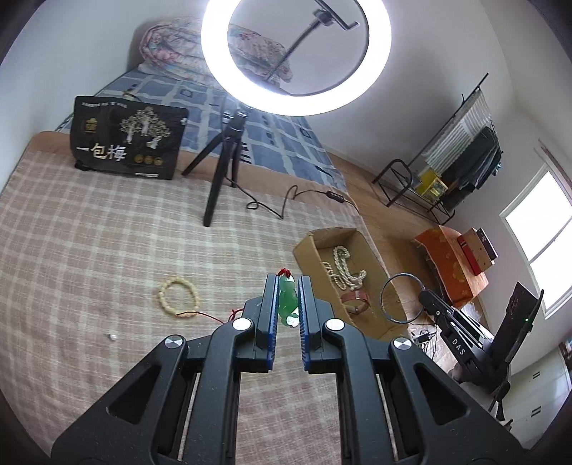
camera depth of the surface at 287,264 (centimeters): 42
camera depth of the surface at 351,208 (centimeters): 71
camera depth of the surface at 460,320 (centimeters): 20
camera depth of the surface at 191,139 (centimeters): 53
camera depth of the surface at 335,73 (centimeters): 132
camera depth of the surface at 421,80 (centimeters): 137
